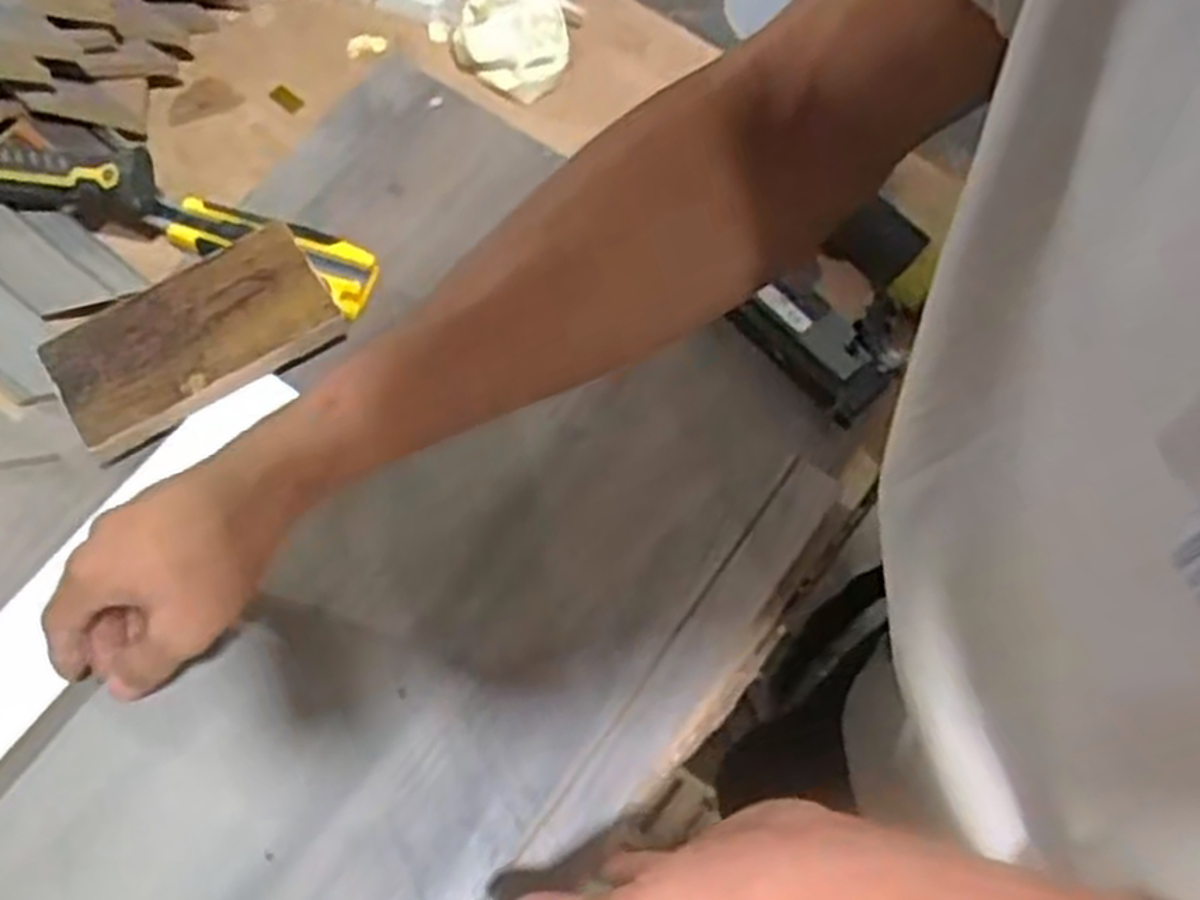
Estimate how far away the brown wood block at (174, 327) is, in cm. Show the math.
Opposite edges: (65, 409), (318, 276)
Physical span ≈ 15.6 cm
Apparent span = √((318 − 65)² + (409 − 276)²) = 286 px
Focal length ≈ 1050 px
Depth = focal length × physical span ÷ apparent span = 1050 × 15.6 ÷ 286 = 57.3 cm
